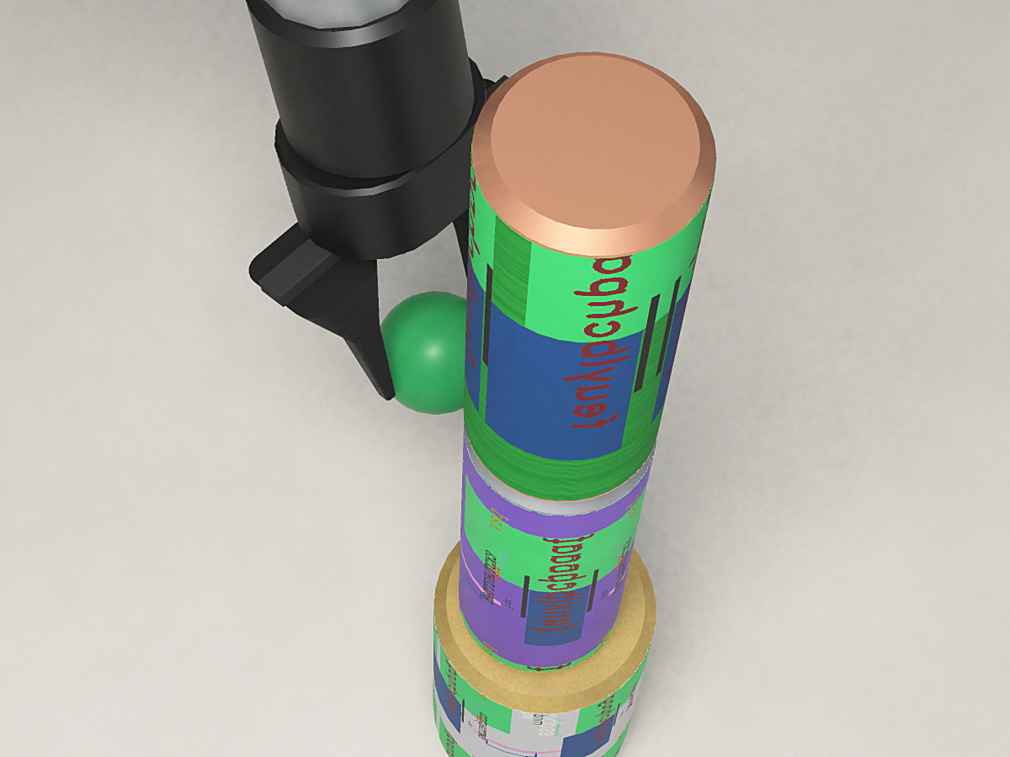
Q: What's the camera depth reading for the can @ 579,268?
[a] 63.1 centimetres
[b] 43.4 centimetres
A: [b]
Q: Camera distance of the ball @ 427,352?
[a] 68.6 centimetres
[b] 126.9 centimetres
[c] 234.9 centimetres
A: [a]
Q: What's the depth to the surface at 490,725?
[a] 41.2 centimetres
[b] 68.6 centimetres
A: [b]
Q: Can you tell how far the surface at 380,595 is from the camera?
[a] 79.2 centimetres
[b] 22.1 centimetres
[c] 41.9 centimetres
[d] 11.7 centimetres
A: [a]
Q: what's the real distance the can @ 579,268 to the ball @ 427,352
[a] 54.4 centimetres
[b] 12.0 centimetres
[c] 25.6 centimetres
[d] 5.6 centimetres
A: [c]
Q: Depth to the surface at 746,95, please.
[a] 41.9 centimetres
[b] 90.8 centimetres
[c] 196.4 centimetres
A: [b]
